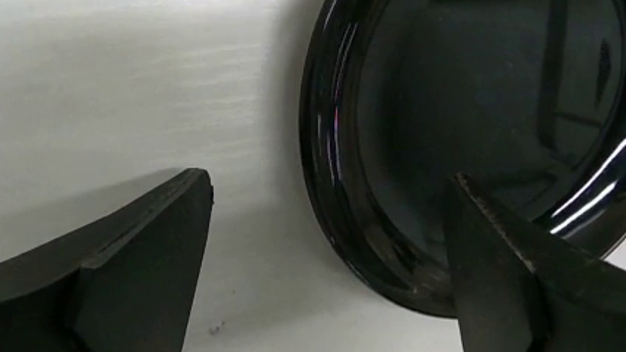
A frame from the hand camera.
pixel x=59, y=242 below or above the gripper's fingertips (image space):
below
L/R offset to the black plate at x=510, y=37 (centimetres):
right by 6
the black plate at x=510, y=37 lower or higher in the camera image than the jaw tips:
higher
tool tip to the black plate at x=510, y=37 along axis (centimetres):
5
